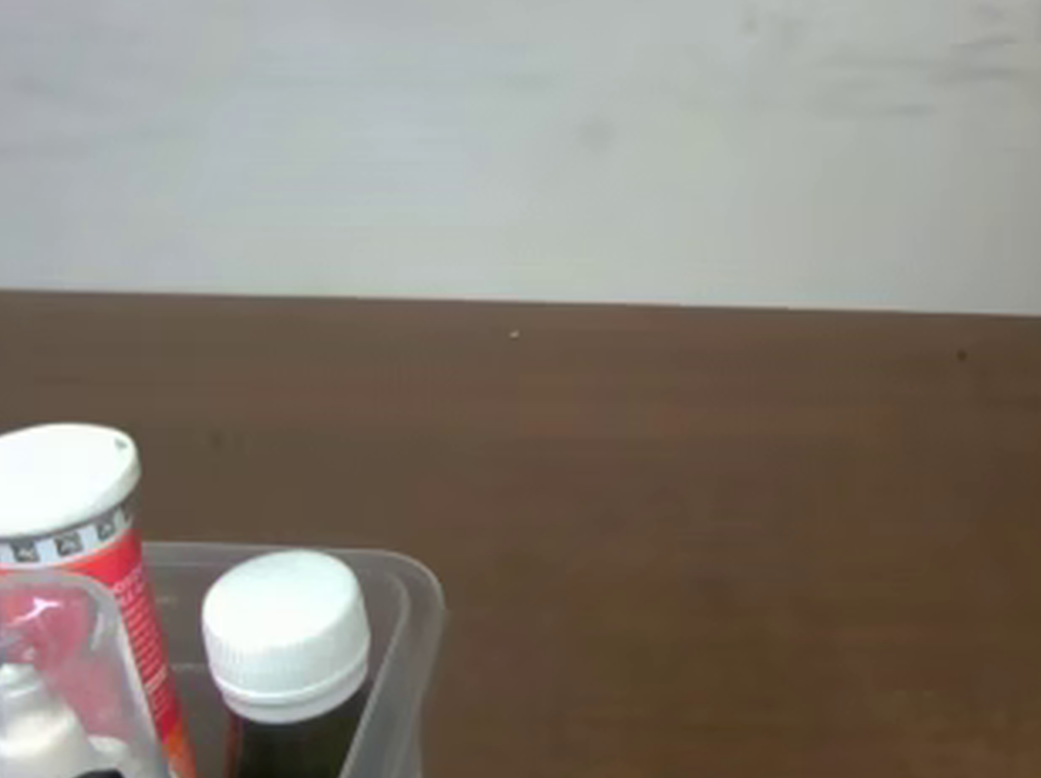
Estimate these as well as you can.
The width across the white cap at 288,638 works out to 2.9 centimeters.
